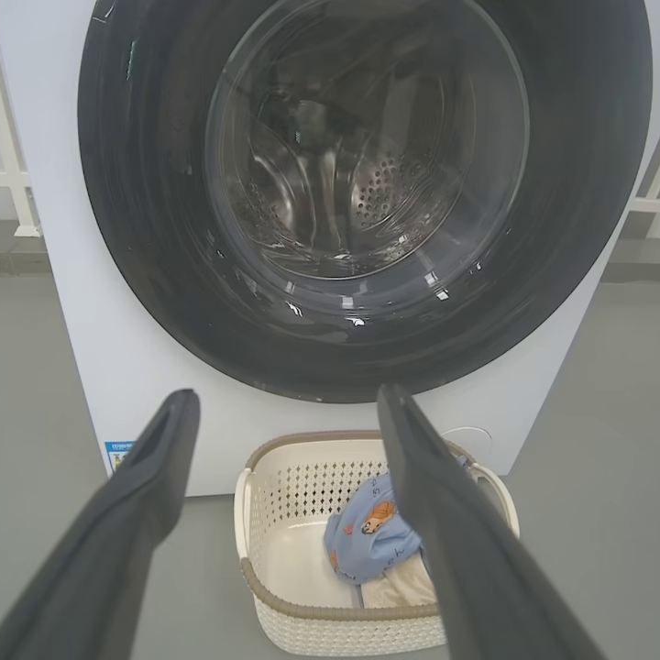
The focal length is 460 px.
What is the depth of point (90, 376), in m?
0.48
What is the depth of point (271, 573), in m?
0.55
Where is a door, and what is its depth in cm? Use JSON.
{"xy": [136, 183], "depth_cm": 35.4}
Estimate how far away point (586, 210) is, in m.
0.41
